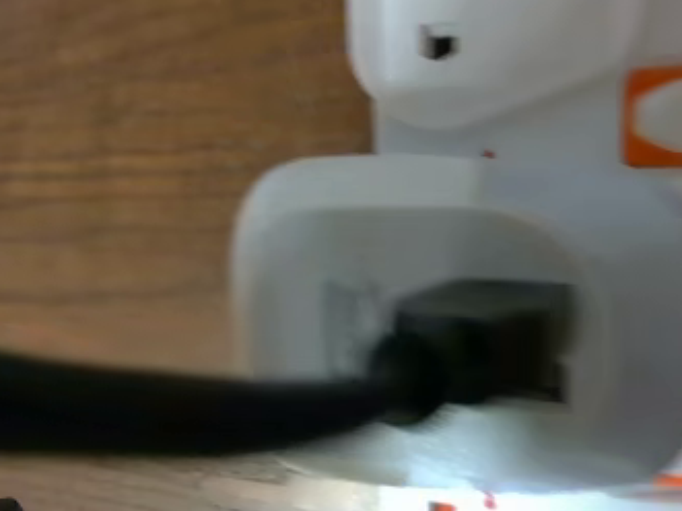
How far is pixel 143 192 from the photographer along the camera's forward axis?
17.6 cm

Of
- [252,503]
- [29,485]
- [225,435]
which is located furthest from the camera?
[29,485]

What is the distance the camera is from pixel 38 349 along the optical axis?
19.8cm

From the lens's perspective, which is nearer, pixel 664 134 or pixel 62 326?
pixel 664 134

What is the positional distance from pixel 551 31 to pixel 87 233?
13.3cm

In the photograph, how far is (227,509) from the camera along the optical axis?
0.18m

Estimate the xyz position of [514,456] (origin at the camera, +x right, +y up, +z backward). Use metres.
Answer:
(0.023, -0.027, -0.088)

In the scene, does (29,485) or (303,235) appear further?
(29,485)

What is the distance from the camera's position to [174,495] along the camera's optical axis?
0.18 m

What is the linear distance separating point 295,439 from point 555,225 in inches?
2.05

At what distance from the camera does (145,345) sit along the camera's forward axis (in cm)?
18.1

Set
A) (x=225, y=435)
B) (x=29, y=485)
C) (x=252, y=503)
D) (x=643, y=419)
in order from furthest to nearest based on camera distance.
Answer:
(x=29, y=485), (x=252, y=503), (x=643, y=419), (x=225, y=435)

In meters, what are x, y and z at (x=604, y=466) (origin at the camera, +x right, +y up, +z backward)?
(0.035, -0.028, -0.086)

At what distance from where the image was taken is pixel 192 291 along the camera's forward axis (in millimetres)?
174

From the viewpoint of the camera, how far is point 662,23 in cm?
10.3

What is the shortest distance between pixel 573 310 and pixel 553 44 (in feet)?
0.16

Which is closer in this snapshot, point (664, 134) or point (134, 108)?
point (664, 134)

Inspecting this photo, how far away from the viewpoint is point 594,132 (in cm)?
10.7

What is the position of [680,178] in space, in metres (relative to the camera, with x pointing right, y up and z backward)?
(0.054, 0.012, -0.106)

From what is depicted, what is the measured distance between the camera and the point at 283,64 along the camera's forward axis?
0.16 m

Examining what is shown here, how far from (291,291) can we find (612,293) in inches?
1.71

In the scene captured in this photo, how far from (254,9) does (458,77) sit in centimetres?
6.7

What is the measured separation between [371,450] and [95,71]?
13.2cm
